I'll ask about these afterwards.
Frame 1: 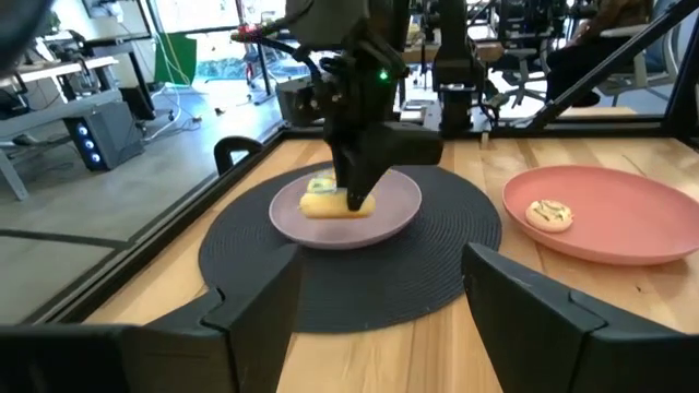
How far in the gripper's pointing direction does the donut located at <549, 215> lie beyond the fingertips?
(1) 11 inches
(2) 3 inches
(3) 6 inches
1
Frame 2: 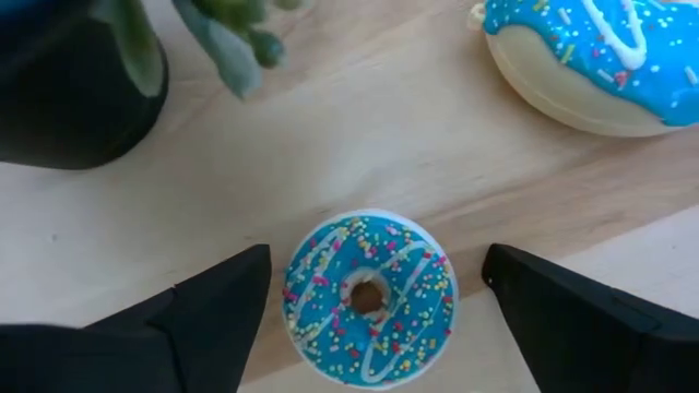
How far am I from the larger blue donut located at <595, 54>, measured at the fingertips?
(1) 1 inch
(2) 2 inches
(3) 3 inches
3
